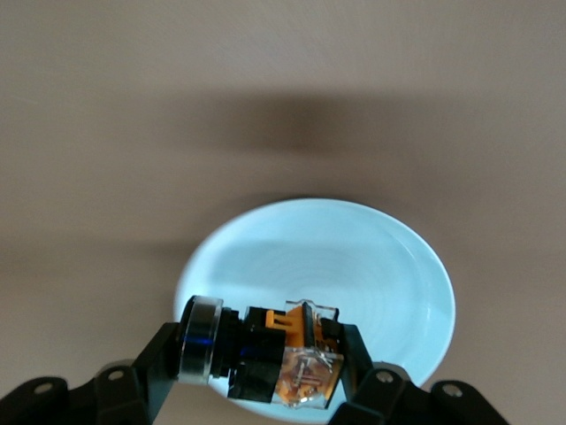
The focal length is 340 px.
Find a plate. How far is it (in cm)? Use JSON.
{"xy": [334, 252], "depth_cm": 23.1}
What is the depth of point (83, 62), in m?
0.197
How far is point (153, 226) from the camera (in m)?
0.234
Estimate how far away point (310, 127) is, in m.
0.205
